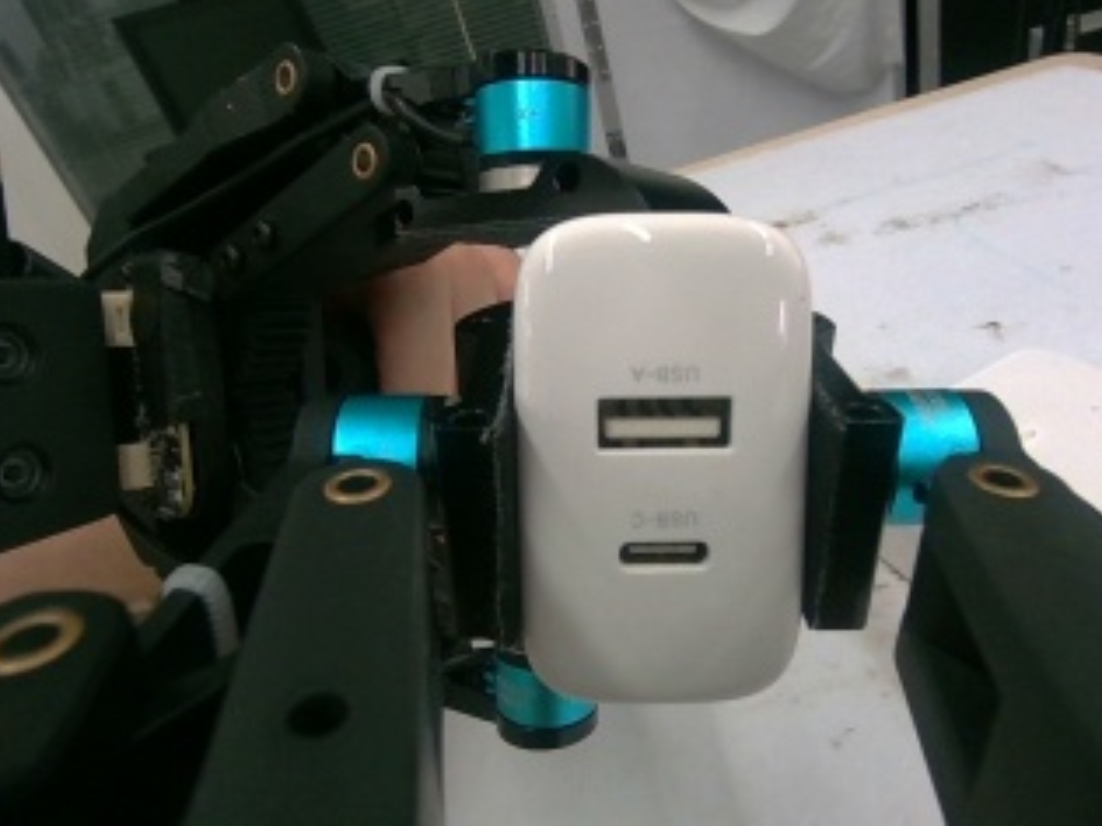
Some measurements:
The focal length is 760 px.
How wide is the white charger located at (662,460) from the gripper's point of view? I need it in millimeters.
33 mm
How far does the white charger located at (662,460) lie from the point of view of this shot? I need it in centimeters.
8.5 cm
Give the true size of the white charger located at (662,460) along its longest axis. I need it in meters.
0.057 m
